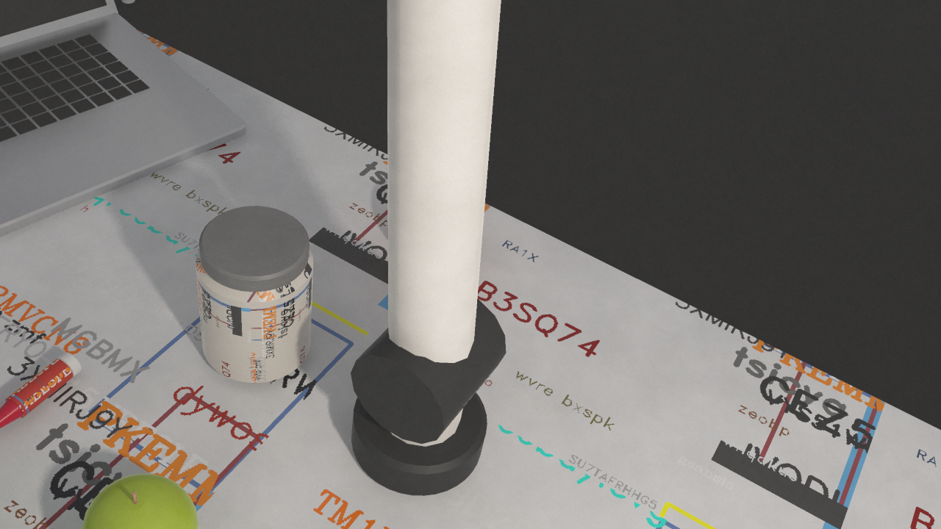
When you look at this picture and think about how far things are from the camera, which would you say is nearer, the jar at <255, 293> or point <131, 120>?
The jar at <255, 293> is closest.
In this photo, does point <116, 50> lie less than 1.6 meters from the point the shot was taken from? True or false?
True
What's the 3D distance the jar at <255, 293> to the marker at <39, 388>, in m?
Around 0.171 meters.
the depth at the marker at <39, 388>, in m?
0.685 meters, roughly.
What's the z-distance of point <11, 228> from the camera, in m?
Somewhere near 0.803 meters.
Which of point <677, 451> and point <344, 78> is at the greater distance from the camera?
Point <344, 78>, by depth.
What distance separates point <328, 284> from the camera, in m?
Approximately 0.815 meters.
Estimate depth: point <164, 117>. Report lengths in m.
Around 0.922 meters.
